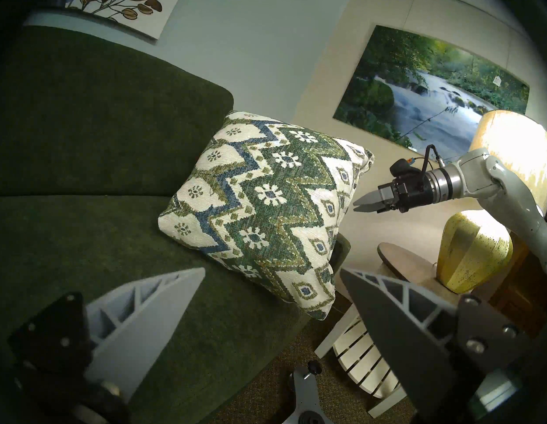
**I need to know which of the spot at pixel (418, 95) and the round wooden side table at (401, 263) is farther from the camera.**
The spot at pixel (418, 95).

